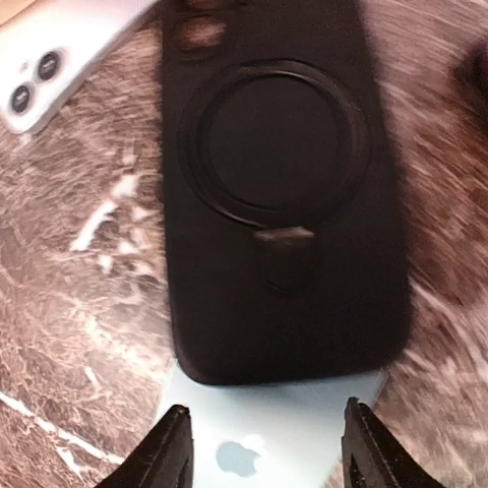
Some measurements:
- Measured only along the gripper's pointing direction, how far away from the fingertips is the black case at pixel [287, 239] (centimetres)? Roughly is fine. Leave out the unit.
= 3
- Measured only along the gripper's pointing direction, how far away from the fingertips is the phone at pixel [40, 55] (centimetres)? Roughly is fine. Leave out the unit.
= 7
- Can you see if the phone at pixel [40, 55] is left of the fingertips?
= yep
- Work out how much the end effector should move sideways and vertically to point at the black case at pixel [287, 239]. Use centimetres. Roughly is fine. Leave out the unit. Positive means left and down.
= [-1, -4]
- What is the vertical displacement of the phone at pixel [40, 55] from the gripper axis in the gripper frame (centimetres)? Roughly is fine. Leave out the unit. Count down as positive.
= -11
